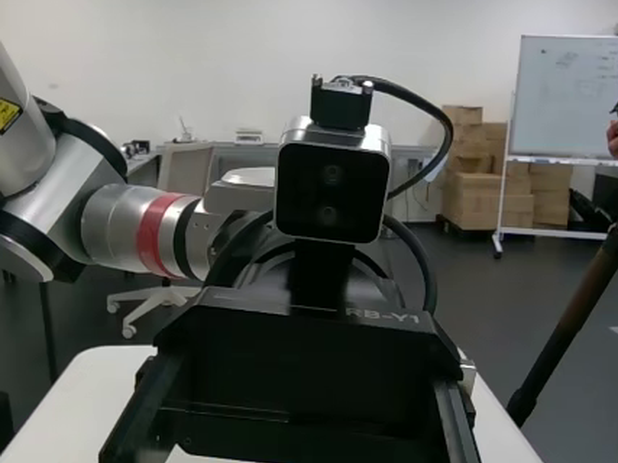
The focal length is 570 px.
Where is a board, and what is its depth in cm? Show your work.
Pixel: (560, 96)
Opposite edges: (575, 156), (579, 36)
Apparent size = sqrt((579 - 575)^2 + (156 - 36)^2) = 120 px
Actual size: about 90.8 cm
Distance = focal length * actual size / apparent size = 570 * 90.8 / 120 = 431.3 cm
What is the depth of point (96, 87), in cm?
460.9
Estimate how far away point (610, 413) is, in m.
2.43
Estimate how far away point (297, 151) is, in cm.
19.5
